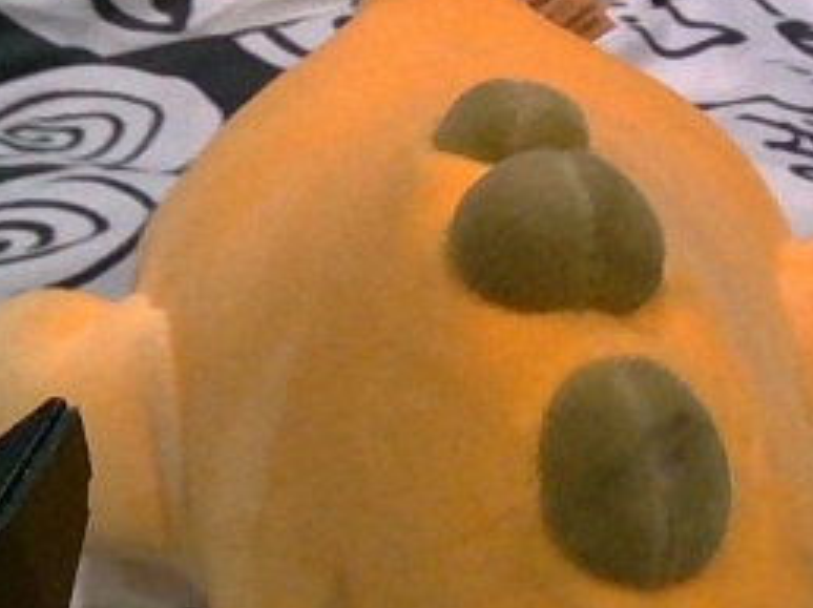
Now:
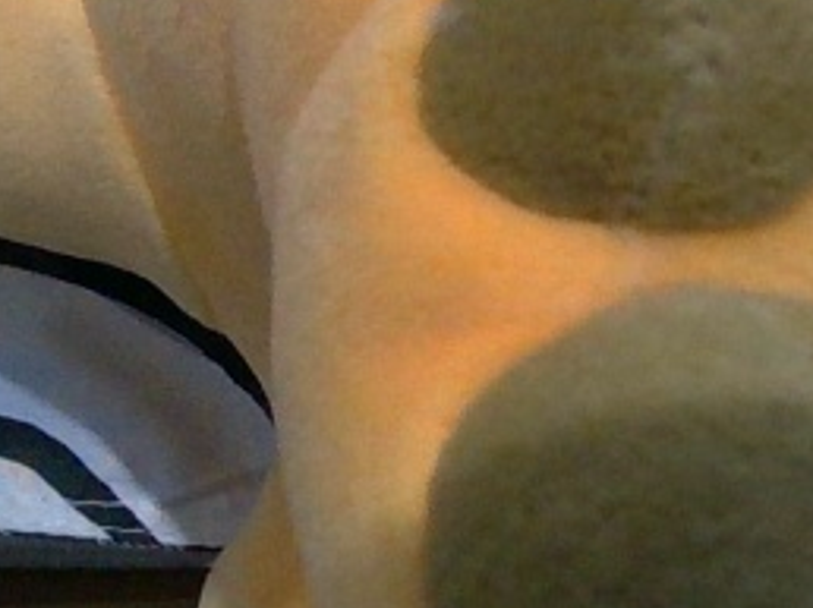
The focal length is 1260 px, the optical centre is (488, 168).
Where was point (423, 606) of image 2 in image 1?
on the gripper
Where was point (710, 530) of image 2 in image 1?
on the gripper
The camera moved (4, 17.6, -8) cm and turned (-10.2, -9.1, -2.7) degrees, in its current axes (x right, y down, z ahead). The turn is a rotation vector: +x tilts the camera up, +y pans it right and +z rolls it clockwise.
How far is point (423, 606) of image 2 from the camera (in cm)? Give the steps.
Match in image 1: it moves with the camera, so can't triangulate
Estimated depth ≈ 5.5 cm
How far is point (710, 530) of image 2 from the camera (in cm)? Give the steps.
Match in image 1: it moves with the camera, so can't triangulate
Estimated depth ≈ 4.8 cm
